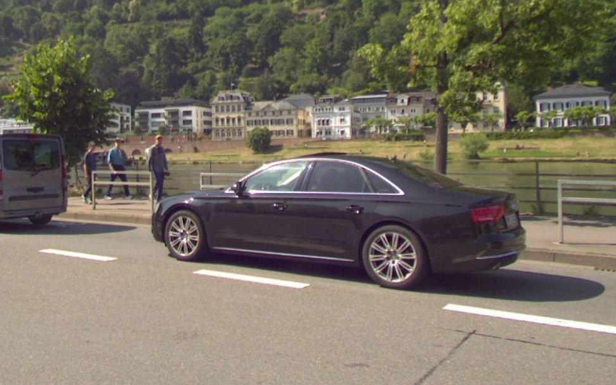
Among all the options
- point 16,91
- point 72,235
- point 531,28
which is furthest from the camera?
point 16,91

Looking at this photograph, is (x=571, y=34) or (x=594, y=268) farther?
(x=571, y=34)

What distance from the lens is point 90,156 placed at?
53.2 ft

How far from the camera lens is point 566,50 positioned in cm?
1254

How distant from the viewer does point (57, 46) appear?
58.0 feet

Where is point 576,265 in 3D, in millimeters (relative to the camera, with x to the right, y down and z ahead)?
(3511, 926, 9314)

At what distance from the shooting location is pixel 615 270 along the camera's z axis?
916 cm

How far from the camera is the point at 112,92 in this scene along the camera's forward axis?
18844mm

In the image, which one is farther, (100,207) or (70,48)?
(70,48)

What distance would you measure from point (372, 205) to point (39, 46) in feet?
46.8

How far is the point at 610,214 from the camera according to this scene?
13136 millimetres

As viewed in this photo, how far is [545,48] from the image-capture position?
13.4 meters

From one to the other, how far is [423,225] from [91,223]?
9.31m

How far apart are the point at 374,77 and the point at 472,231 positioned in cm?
656

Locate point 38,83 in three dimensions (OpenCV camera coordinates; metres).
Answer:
(-7.99, -3.11, 17.52)

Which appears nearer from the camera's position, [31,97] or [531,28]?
[531,28]

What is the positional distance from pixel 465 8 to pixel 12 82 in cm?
1313

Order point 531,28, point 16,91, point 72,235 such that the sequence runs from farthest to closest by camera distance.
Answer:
point 16,91 > point 531,28 > point 72,235

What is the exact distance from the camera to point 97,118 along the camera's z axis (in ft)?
61.6

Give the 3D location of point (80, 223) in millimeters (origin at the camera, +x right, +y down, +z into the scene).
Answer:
(-5243, 722, 13949)

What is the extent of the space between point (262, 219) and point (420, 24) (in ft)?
23.8

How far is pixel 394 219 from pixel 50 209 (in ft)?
25.1

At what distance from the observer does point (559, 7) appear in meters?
11.8
